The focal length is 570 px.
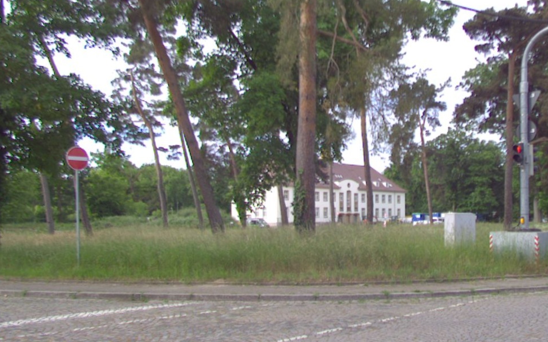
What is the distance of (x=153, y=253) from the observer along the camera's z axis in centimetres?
1472

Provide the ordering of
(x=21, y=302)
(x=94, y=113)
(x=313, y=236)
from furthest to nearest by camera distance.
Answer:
(x=94, y=113)
(x=313, y=236)
(x=21, y=302)

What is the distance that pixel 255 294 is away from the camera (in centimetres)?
1186

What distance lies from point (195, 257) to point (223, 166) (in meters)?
56.3

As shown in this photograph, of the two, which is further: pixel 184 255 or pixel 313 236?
pixel 313 236

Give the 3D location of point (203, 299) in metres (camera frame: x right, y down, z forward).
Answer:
(-1.41, 2.58, 11.83)

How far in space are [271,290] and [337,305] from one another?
198 centimetres

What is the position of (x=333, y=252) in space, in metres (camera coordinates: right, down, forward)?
(1.49, 1.97, 13.99)

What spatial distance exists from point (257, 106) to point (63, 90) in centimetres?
943

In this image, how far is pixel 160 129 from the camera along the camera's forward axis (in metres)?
63.8

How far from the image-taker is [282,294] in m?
11.8

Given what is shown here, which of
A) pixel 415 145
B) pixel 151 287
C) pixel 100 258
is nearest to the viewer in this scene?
pixel 151 287

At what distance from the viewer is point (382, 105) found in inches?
593

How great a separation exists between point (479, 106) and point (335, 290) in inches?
901

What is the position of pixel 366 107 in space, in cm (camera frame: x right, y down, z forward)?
(288, -191, 1750)

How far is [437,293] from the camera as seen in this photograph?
458 inches

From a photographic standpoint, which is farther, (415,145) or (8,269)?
(415,145)

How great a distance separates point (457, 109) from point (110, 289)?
23554 millimetres

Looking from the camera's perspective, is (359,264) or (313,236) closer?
(359,264)

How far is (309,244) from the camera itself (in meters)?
14.3

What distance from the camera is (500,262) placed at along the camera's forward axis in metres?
13.9

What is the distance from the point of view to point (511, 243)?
46.7 ft

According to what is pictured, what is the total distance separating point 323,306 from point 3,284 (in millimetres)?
8768
